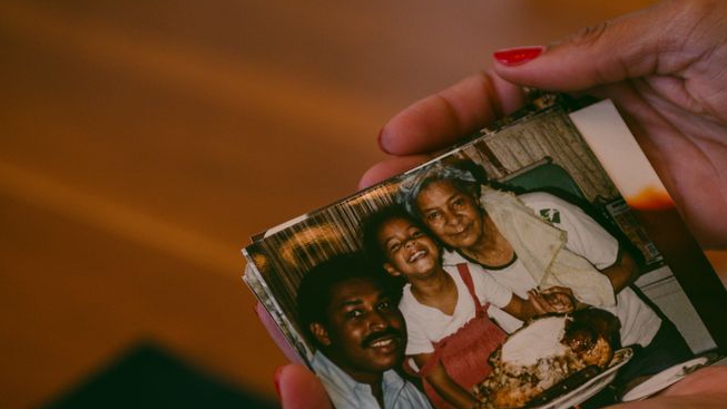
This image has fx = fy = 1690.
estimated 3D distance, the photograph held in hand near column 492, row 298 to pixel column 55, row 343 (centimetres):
34.6
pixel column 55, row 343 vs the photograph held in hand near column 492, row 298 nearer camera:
photograph held in hand near column 492, row 298
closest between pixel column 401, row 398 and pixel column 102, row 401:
pixel column 401, row 398
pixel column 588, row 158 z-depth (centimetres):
71.7
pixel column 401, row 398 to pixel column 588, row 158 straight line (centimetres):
13.9
